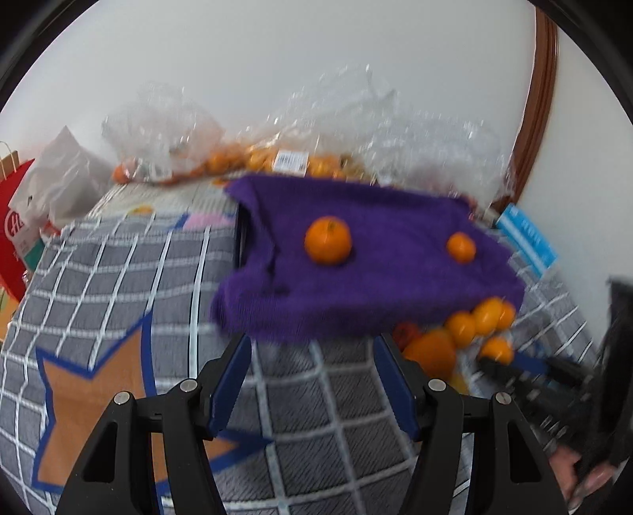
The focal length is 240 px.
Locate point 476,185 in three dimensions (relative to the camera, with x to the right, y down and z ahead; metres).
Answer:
(0.376, -0.206, 0.436)

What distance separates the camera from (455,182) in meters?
0.37

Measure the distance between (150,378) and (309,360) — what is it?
10.9 centimetres

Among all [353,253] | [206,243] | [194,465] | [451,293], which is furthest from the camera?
[353,253]

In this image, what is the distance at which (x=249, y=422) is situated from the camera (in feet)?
0.39

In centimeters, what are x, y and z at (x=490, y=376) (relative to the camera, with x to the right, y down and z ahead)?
(14.7, 8.3, 14.6)

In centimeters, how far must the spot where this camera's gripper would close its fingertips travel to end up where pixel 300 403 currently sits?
4.3

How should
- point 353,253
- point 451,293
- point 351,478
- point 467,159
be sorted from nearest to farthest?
point 351,478 → point 451,293 → point 353,253 → point 467,159

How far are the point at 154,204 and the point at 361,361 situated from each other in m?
0.31

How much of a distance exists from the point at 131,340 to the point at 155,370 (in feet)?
0.11

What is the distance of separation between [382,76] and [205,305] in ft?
1.64

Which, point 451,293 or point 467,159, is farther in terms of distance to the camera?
point 467,159

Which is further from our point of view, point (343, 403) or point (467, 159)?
point (467, 159)

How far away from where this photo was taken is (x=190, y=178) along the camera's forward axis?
322 millimetres

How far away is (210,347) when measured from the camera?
0.15 metres

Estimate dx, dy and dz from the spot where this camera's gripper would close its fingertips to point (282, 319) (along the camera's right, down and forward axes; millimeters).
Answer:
(-18, -7, 17)

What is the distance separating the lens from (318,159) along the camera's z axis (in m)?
0.36

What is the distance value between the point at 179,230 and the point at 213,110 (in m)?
0.29

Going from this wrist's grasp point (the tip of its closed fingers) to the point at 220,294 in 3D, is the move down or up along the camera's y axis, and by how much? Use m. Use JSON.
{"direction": "up", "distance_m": 0.023}

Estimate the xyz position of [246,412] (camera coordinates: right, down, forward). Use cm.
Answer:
(-3.8, 8.0, 12.2)

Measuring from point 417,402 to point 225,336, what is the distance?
0.13 meters

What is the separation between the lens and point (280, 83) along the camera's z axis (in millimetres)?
339

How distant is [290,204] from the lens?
11.37 inches

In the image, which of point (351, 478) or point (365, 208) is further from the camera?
point (365, 208)

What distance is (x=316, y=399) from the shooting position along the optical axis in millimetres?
136

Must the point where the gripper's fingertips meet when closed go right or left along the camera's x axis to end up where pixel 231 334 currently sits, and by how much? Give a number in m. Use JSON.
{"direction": "left", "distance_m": 0.054}

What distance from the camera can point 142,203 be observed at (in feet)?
0.86
